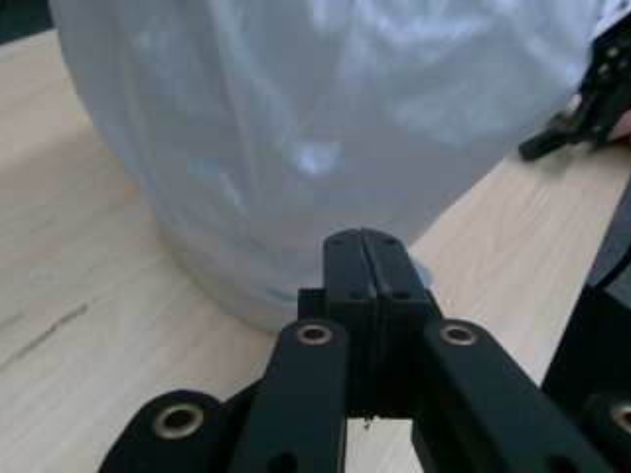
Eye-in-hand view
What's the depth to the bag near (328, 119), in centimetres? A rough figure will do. Depth: 11 cm.
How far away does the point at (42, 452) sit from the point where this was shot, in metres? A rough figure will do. Somewhere near 0.23 m.
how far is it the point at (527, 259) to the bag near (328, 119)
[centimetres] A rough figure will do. Straight line: 29 cm.
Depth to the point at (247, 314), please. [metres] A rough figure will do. The depth is 0.27 m.
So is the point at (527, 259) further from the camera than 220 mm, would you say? Yes
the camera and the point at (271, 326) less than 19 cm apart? No
